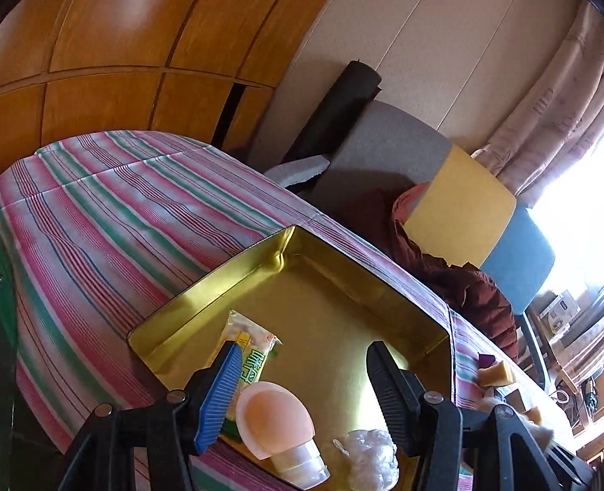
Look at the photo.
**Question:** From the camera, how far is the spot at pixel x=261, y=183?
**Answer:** The depth is 0.543 m.

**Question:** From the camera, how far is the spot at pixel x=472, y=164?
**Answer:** The depth is 0.865 m.

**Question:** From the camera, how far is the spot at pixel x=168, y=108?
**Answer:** The depth is 0.701 m.

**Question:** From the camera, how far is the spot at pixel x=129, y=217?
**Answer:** The depth is 0.300 m.

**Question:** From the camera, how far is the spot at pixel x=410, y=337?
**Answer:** The depth is 0.339 m.

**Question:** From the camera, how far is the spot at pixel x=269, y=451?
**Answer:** The depth is 0.135 m.

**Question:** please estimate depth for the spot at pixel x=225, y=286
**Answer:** Estimated at 0.268 m.

